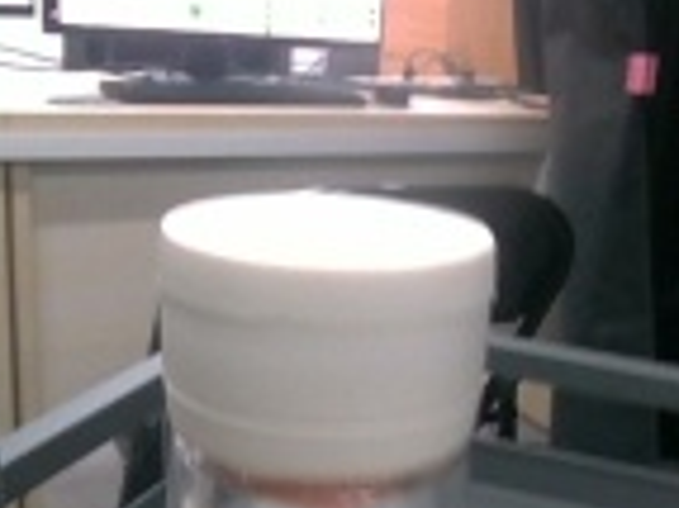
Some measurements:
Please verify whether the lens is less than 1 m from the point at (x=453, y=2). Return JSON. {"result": false}
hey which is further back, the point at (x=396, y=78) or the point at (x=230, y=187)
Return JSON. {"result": "point at (x=396, y=78)"}
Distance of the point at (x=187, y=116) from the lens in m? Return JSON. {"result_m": 1.65}
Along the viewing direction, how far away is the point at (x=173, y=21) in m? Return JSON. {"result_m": 1.91}
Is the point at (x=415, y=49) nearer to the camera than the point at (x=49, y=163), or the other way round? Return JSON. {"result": "point at (x=49, y=163)"}
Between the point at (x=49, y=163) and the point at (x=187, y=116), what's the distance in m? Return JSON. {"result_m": 0.22}
